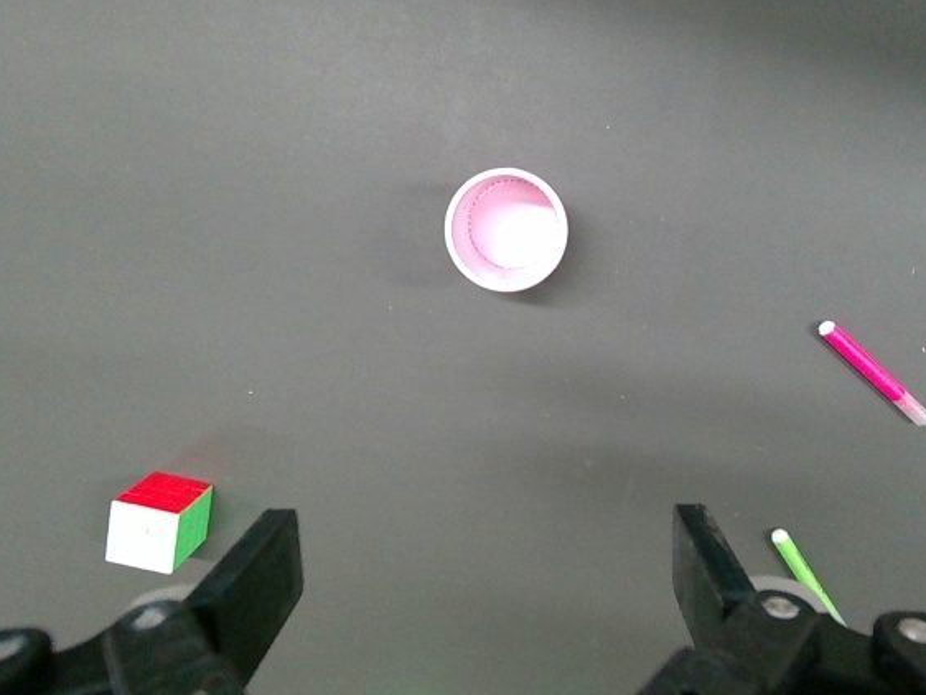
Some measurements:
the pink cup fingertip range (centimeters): 41.0
